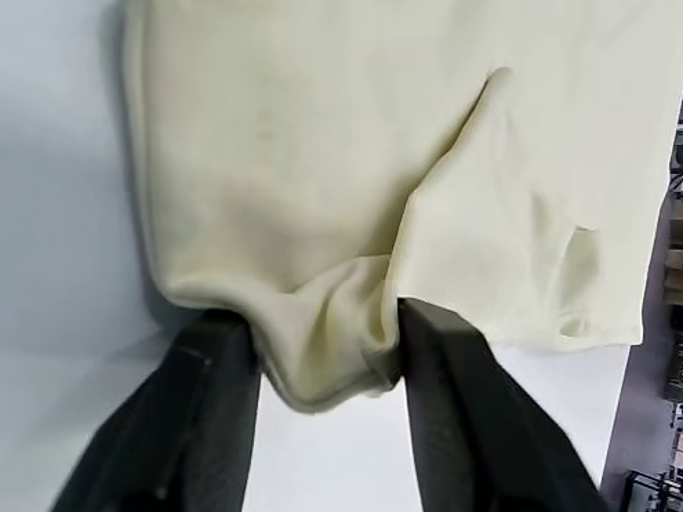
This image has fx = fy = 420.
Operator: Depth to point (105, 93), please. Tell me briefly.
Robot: 7.2 cm from the camera.
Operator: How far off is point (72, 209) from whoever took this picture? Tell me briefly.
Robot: Close to 7.2 cm.
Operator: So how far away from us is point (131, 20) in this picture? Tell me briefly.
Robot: Roughly 7.1 cm from the viewpoint.
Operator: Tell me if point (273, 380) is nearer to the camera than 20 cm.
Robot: Yep.
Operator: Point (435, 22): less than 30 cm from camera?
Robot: Yep.
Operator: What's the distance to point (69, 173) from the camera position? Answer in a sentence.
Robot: I'd estimate 7.1 cm.
